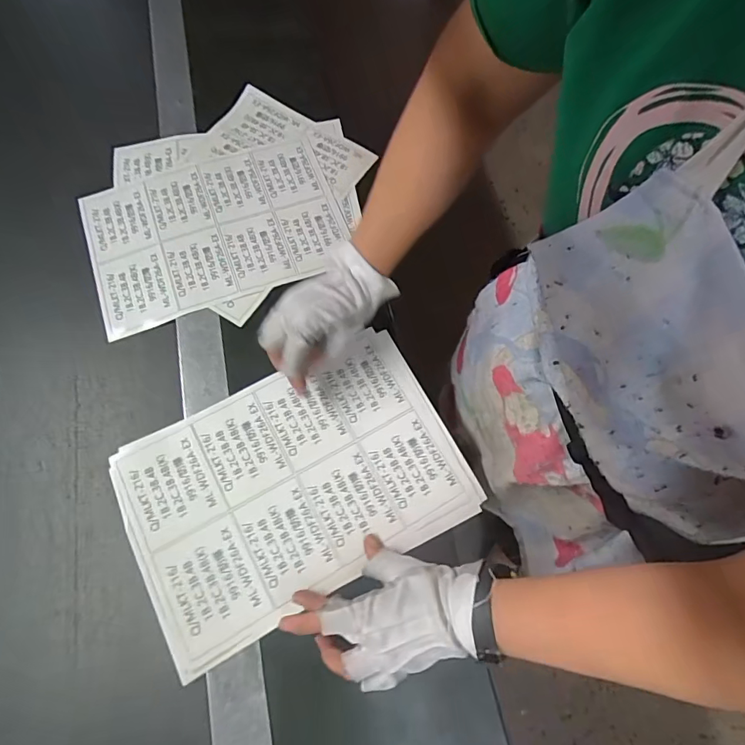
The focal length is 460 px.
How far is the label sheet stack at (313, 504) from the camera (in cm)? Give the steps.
Endpoints: (142, 578), (434, 407)
True size ≈ 33.4 cm
Size in pixels = √((434 − 142)² + (578 − 407)²) = 338 px
Depth = focal length × true size ÷ size in pixels = 460 × 33.4 ÷ 338 = 45.5 cm
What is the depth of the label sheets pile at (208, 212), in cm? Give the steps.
Endpoints: (95, 288), (374, 154)
True size ≈ 38.1 cm
Size in pixels = √((374 − 95)² + (288 − 154)²) = 310 px
Depth = focal length × true size ÷ size in pixels = 460 × 38.1 ÷ 310 = 56.5 cm
